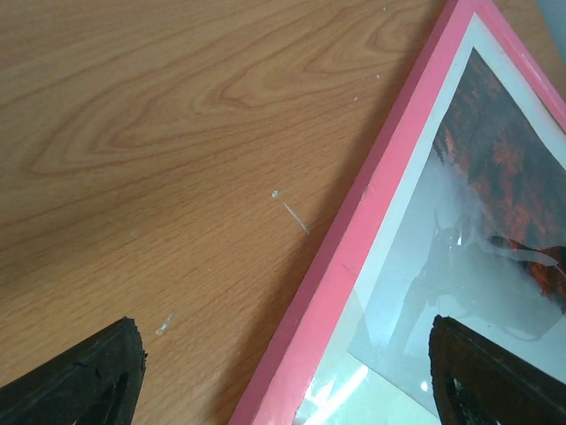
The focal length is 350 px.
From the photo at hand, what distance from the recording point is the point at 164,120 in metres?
0.172

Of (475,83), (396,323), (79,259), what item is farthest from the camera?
(475,83)

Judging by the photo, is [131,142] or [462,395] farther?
[131,142]

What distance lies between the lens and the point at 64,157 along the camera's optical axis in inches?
5.82

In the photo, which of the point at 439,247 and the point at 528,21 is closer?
the point at 439,247

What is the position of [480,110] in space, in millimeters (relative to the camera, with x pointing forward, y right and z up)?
(314, 184, 95)

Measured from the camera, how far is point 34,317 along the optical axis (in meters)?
0.133

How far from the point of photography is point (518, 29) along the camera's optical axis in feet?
1.301

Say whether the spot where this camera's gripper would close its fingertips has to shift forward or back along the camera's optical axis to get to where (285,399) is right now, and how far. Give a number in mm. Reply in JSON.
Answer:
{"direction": "forward", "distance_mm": 65}

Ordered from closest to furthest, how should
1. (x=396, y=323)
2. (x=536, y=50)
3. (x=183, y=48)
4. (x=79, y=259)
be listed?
(x=79, y=259) < (x=183, y=48) < (x=396, y=323) < (x=536, y=50)

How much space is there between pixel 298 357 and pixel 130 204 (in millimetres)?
107

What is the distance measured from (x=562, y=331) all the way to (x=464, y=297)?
0.504 ft

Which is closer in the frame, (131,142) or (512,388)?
(512,388)

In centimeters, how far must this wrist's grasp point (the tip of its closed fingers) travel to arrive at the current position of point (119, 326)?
4.3

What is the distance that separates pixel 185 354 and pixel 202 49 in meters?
0.158

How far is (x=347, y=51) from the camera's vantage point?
0.247m

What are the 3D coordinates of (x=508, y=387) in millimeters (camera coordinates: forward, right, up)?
(62, 41, -31)

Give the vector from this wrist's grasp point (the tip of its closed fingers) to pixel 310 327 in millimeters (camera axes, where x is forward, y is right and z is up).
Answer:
(77, 14, -22)

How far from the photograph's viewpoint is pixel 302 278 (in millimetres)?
193

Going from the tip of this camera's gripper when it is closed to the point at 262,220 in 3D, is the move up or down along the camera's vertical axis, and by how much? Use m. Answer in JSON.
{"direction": "up", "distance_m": 0.031}

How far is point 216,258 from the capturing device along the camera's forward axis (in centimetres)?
17.2

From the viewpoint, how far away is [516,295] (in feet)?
0.957

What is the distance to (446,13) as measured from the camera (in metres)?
0.305

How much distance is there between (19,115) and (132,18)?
7.5cm

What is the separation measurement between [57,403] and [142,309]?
9.2 cm

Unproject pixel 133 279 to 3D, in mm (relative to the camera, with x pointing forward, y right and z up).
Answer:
(152, -65, -29)
